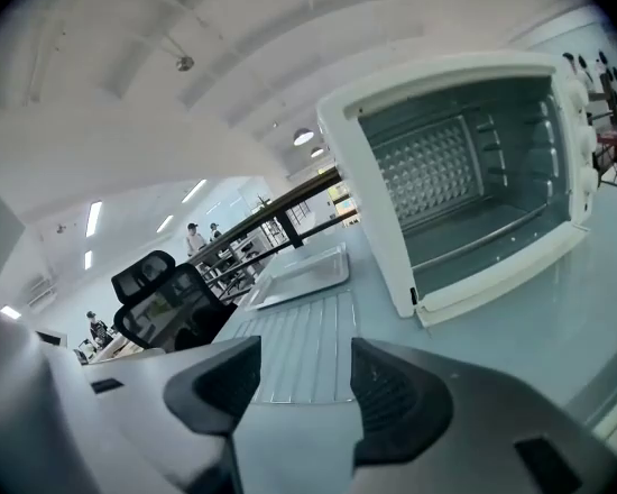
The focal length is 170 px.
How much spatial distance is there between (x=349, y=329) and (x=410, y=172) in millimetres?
355

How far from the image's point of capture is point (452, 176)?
32.1cm

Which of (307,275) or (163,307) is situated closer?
(307,275)

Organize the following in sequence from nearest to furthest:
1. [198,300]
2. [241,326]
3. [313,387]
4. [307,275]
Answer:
1. [313,387]
2. [241,326]
3. [307,275]
4. [198,300]

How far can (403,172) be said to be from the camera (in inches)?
13.49

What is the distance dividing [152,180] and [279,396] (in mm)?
2716

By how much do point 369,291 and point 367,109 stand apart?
0.281 meters

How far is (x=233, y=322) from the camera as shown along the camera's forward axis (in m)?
0.455

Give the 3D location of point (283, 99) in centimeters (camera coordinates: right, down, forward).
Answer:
(-55.8, -344.1, 323.8)

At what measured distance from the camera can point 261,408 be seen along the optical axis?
0.178 meters

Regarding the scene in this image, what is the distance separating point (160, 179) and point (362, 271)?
275.1cm

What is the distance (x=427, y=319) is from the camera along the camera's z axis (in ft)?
0.545

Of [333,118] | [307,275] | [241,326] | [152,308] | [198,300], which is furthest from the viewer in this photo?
[198,300]

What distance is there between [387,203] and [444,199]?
0.331 m

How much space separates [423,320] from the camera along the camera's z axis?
16.8 centimetres

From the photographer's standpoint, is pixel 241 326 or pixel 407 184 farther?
pixel 241 326

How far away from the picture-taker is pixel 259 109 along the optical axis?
10.728 feet

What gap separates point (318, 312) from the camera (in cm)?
32.5

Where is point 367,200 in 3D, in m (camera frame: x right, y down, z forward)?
(0.053, -0.042, 0.148)

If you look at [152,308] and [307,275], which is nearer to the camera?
[307,275]

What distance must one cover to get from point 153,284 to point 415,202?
1.110m

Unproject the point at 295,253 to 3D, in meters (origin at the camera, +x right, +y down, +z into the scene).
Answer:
(-0.059, 0.029, 0.774)

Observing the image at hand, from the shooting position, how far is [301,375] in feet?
0.688
